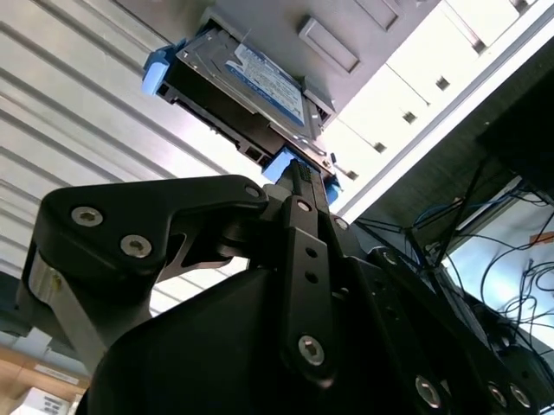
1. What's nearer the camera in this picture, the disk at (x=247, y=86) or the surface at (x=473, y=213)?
The disk at (x=247, y=86).
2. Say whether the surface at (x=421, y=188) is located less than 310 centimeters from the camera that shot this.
Yes.
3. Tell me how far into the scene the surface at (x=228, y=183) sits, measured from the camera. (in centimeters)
11.2 centimeters.
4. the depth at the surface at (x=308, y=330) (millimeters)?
68 millimeters.
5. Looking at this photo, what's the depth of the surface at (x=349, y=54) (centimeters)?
28.3 centimeters.
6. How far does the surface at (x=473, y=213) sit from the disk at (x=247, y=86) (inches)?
44.2 inches.
